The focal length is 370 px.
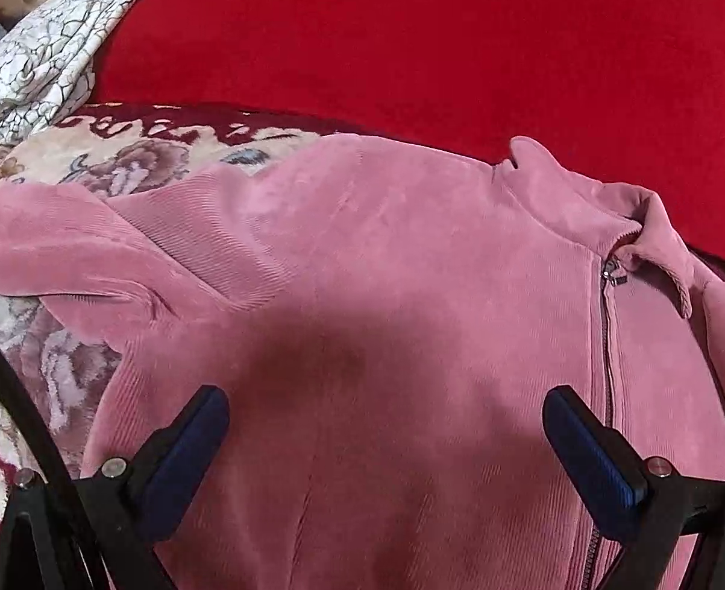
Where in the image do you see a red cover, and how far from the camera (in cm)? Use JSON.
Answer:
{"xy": [445, 17], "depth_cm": 31.0}

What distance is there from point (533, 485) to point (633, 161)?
37.0 cm

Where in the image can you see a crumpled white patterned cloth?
[42,60]

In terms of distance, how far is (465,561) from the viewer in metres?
0.107

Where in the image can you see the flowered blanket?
(69, 374)

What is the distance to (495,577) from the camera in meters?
0.100

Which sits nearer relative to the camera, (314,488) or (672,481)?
(672,481)

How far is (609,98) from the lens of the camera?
0.974 feet

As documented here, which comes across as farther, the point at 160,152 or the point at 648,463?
the point at 160,152

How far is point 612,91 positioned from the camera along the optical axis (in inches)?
11.57

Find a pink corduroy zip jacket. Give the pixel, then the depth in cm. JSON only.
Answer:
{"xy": [416, 276], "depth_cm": 19.4}

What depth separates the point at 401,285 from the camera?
0.189 m

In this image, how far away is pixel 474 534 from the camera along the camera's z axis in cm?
11.4

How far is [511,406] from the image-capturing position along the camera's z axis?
15.2cm

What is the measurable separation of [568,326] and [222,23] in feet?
1.605

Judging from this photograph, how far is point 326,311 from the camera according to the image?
6.94 inches

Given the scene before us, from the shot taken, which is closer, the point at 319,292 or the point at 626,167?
the point at 319,292

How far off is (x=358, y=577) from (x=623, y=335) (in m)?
0.188

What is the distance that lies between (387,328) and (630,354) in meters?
0.141

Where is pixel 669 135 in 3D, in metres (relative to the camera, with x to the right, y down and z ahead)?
(0.352, -0.182, 0.287)

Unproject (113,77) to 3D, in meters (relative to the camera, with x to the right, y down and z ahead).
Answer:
(-0.375, -0.313, 0.383)
